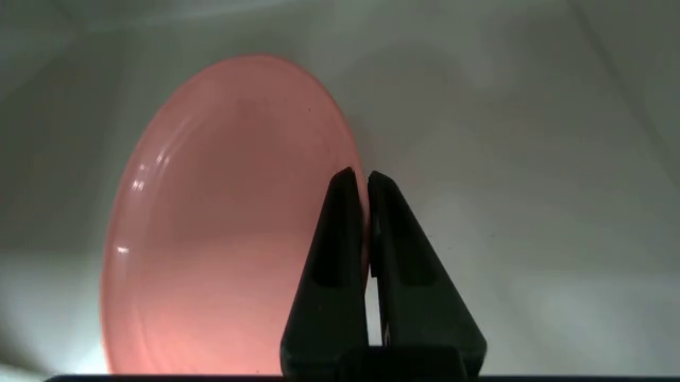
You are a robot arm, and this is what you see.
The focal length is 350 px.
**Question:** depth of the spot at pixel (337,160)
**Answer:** approx. 14.6 cm

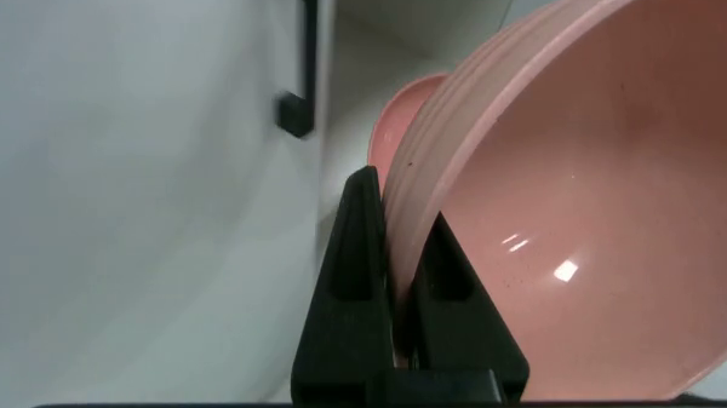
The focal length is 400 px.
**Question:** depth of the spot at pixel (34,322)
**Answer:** approx. 17.0 cm

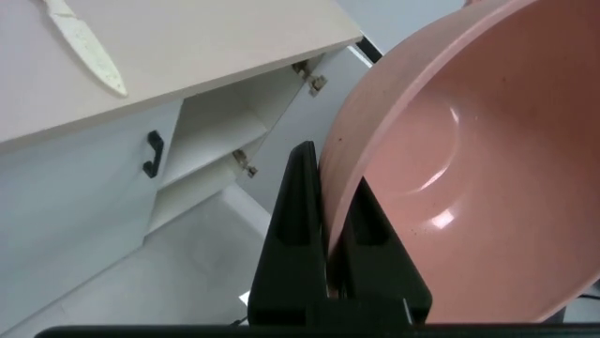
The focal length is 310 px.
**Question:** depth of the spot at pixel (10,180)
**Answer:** approx. 26.8 cm

